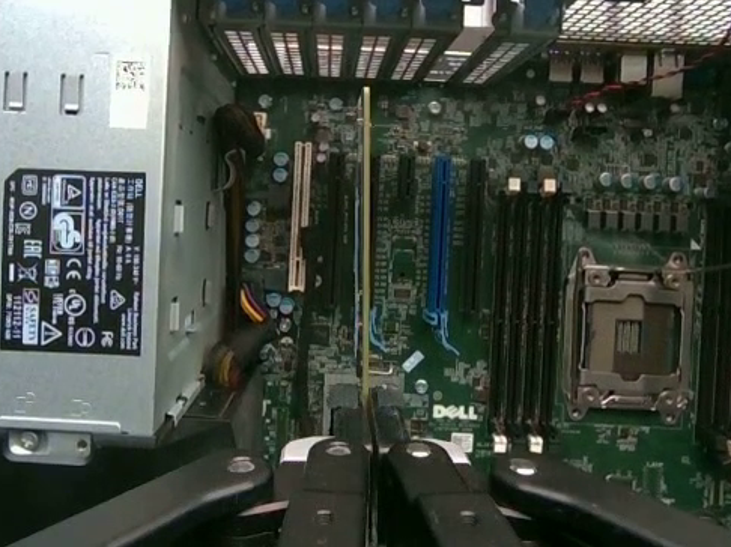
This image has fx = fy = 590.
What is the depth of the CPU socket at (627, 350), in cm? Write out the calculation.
True size ≈ 8.2 cm
Edge pixels: (626, 409), (630, 270)
Size in pixels = √((630 - 626)² + (409 - 270)²) = 139 px
Distance from the camera = focal length × true size / size in pixels = 590 × 8.2 / 139 = 34.8 cm
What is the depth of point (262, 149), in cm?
29.7
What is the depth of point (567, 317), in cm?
34.6
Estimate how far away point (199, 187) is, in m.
0.271
